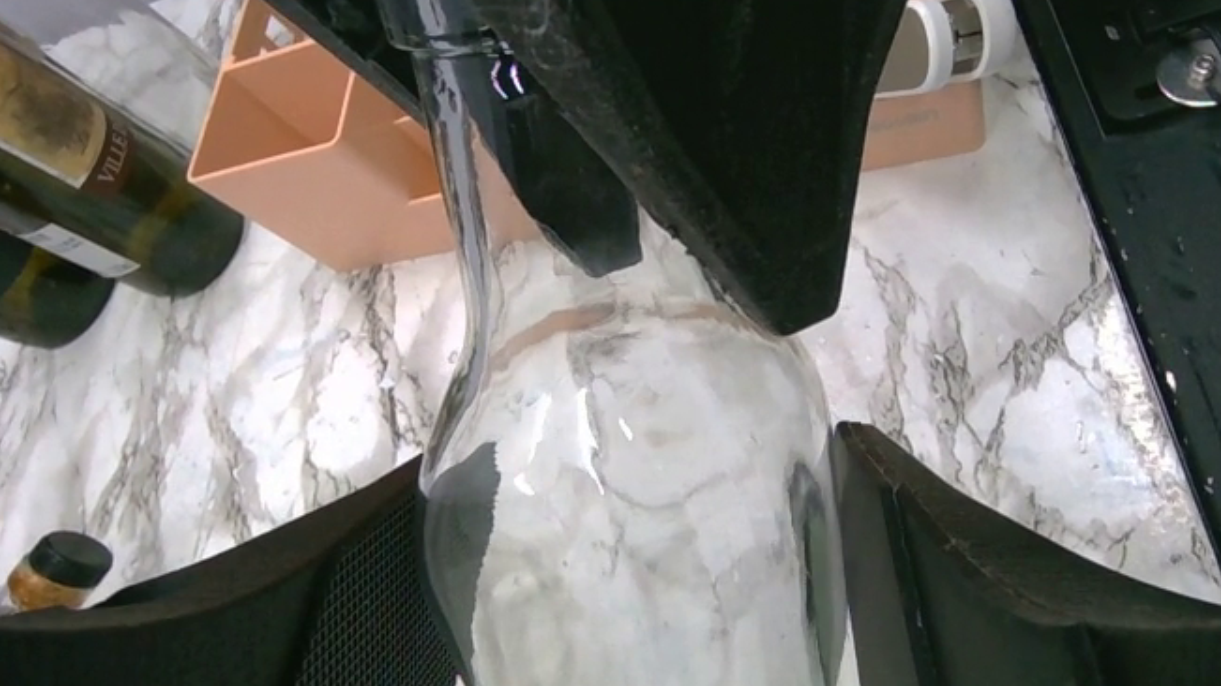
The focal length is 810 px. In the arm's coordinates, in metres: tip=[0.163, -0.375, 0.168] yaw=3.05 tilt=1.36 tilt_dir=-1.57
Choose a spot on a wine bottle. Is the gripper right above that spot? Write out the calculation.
Wine bottle: at (6, 130)
Where the gripper would land: (661, 444)
Error right in the image: about -0.324 m
Error up in the image: about 0.193 m
Image right, in the arm's axes = (cos(yaw), sin(yaw)) = (cos(3.05), sin(3.05)) = (-0.996, 0.091)
Image up, in the arm's axes = (-sin(yaw), cos(yaw)) = (-0.091, -0.996)
Move = error right * image right + error up * image up = -0.324 * (-0.996, 0.091) + 0.193 * (-0.091, -0.996) = (0.305, -0.222) m
Goal = tip + move = (0.163, -0.375) + (0.305, -0.222) = (0.468, -0.597) m
Distance to move = sqrt(0.305^2 + (-0.222)^2) = 0.377 m
Lined up (within 0.02 m)? 0.377 >= 0.02, so no
